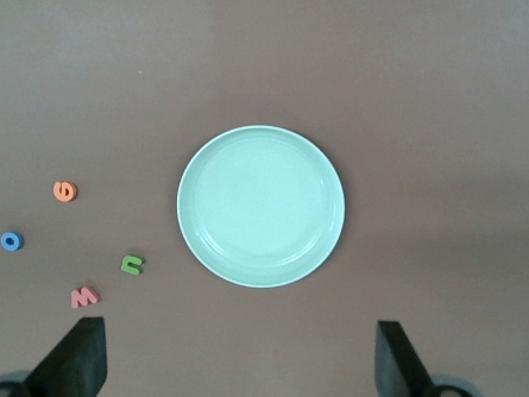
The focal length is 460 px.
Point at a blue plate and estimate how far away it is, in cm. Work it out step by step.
Location: (260, 194)
Edge pixels: (177, 206), (344, 206)
Span in the image = 344 − 177 = 167 px
Physical span ≈ 19.8 cm
Distance = focal length × physical span ÷ span in the image = 460 × 19.8 ÷ 167 = 54.5 cm
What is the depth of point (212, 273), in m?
0.59
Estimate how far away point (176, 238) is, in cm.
58.5
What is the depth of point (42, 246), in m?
0.60
